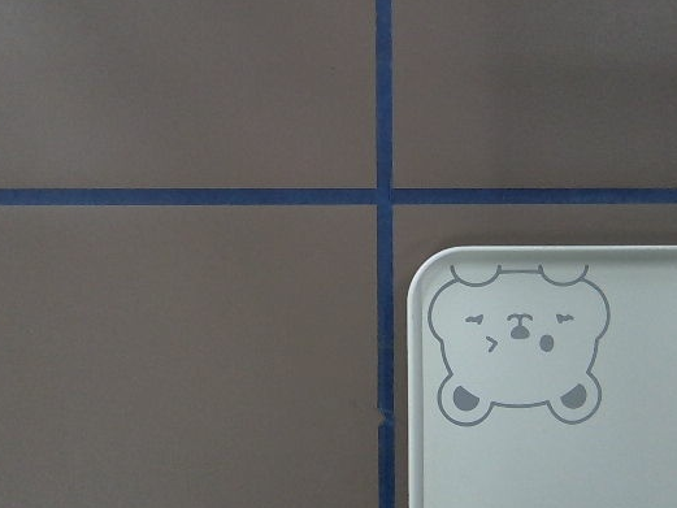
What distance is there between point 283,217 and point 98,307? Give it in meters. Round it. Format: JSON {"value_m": 0.12}
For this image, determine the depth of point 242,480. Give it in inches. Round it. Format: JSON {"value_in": 14}
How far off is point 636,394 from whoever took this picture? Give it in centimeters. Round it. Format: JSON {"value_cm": 38}
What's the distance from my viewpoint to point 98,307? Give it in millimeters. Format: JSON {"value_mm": 359}
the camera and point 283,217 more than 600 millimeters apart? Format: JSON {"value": false}
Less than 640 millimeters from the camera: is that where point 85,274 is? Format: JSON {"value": true}
